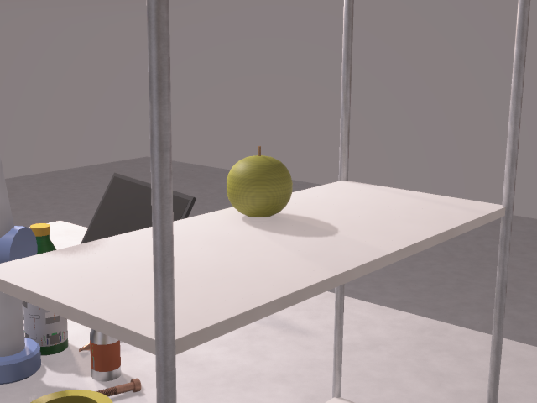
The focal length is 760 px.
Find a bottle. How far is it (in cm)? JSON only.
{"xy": [104, 357], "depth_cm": 109.5}
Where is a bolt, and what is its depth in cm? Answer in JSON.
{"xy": [122, 388], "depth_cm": 105.6}
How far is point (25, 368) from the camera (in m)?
1.101
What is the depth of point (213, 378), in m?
1.117
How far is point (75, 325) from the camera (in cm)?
131.2
